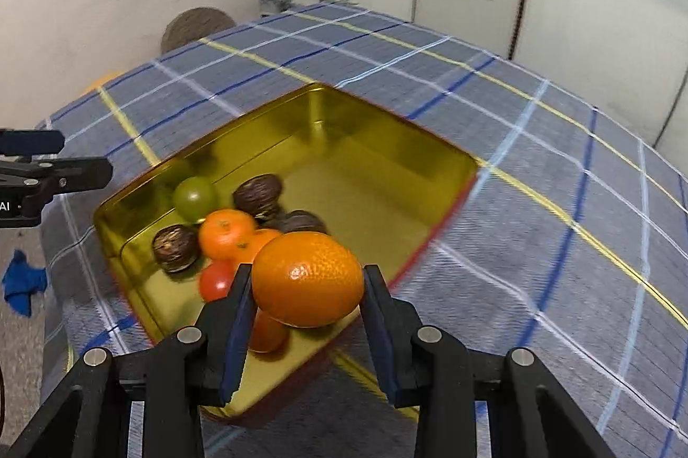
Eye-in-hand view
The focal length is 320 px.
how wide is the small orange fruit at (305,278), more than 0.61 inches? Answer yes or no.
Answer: yes
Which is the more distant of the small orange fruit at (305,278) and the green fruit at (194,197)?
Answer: green fruit
